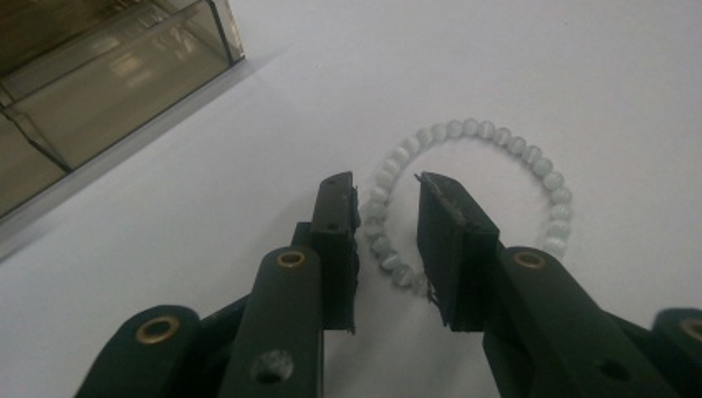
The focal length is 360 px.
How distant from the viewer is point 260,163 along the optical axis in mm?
127

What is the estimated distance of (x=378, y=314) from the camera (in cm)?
10.1

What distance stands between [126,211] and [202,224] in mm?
28

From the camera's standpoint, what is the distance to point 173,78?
0.13 m

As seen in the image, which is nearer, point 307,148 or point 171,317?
point 171,317

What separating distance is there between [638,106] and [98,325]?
0.652 ft

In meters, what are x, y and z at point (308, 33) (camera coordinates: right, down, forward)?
(-0.019, -0.074, 0.160)

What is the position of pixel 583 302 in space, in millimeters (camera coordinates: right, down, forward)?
(37, 17, 57)

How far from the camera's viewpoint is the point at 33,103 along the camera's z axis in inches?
4.11

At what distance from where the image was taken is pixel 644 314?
3.89 inches

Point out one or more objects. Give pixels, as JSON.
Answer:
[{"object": "bead bracelet", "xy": [471, 128]}]

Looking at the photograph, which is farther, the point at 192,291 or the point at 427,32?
the point at 427,32

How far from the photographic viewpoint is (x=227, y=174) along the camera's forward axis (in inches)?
4.94

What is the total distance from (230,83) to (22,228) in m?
0.09

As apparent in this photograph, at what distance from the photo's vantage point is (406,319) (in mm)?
100

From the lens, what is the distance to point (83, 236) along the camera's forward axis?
0.12 meters

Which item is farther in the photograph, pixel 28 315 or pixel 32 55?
pixel 32 55

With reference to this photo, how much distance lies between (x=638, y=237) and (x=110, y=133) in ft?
0.59
